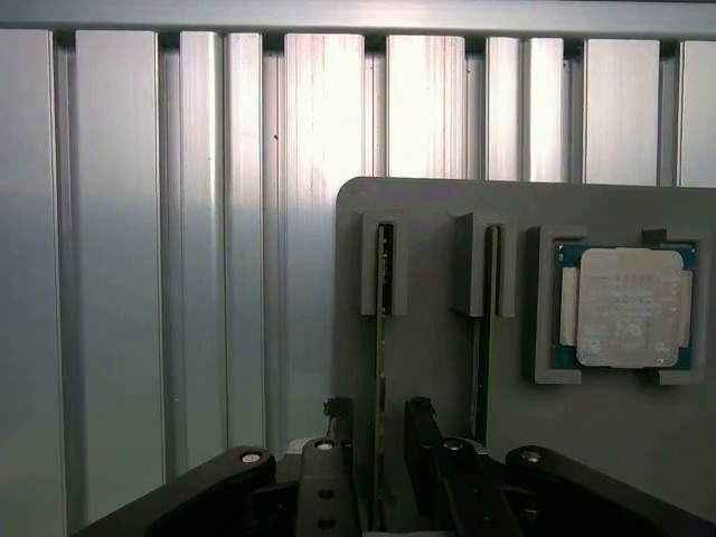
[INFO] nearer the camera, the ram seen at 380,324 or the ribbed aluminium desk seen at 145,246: ram
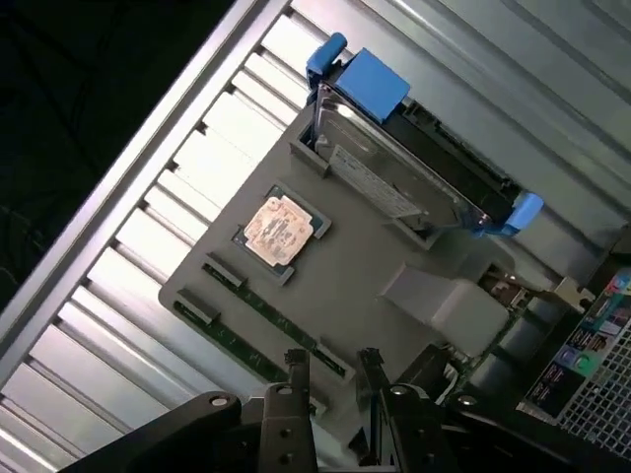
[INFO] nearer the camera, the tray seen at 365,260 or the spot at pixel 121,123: tray seen at 365,260
